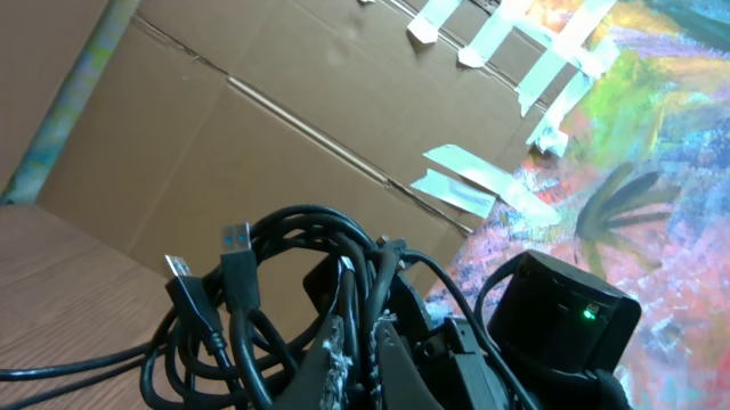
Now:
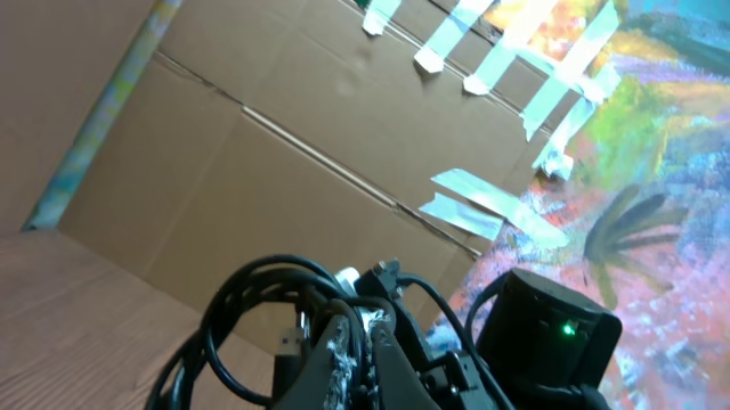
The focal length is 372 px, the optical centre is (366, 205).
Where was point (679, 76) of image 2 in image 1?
[678, 51]
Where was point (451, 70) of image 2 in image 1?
[445, 40]
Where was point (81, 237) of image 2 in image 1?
[62, 212]
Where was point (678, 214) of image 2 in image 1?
[670, 193]
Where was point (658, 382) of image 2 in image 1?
[642, 357]
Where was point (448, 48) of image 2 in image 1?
[443, 17]
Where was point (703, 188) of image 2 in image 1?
[696, 166]
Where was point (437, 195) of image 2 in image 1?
[429, 171]
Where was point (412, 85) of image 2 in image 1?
[405, 56]
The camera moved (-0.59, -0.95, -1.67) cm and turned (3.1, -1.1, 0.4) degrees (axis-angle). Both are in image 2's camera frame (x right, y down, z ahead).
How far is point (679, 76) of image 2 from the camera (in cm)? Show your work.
In image 1: (678, 51)
Lens distortion: small
With the camera's turn undone = (678, 51) rotated by (-3.1, 1.1, -0.4) degrees = (683, 70)
Parallax in y = 70 - 76 = -6 px, too small to triangulate
Depth by eye ~ 79.8 cm
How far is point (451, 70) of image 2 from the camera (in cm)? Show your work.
In image 1: (445, 40)
Lens distortion: small
With the camera's turn undone = (445, 40) rotated by (-3.1, 1.1, -0.4) degrees = (450, 62)
Parallax in y = 62 - 70 = -8 px, too small to triangulate
Depth by eye ~ 77.6 cm
